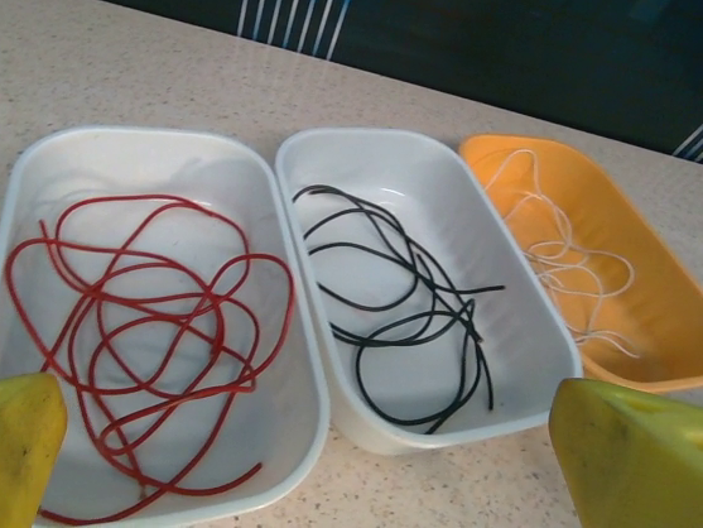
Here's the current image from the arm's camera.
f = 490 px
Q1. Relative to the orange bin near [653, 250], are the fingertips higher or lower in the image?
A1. Lower.

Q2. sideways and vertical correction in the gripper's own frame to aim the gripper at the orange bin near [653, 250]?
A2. Right by 0.294 metres and down by 0.134 metres.

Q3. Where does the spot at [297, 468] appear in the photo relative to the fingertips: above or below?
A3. Below.

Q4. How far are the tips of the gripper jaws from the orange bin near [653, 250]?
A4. 0.437 metres.

